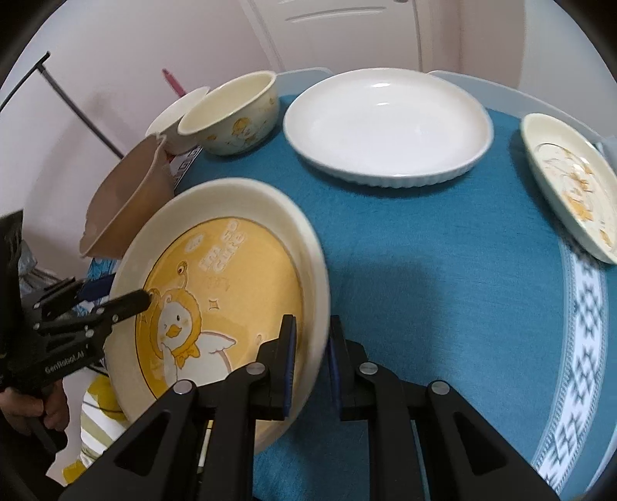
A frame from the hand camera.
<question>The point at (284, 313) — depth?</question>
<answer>Approx. 13.5 centimetres</answer>
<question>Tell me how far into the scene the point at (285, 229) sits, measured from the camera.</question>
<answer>Approx. 14.5 centimetres</answer>
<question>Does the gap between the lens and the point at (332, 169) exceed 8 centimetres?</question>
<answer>Yes</answer>
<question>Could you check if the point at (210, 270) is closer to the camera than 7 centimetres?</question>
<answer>No</answer>
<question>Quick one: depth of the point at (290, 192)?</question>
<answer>Approx. 18.7 centimetres</answer>
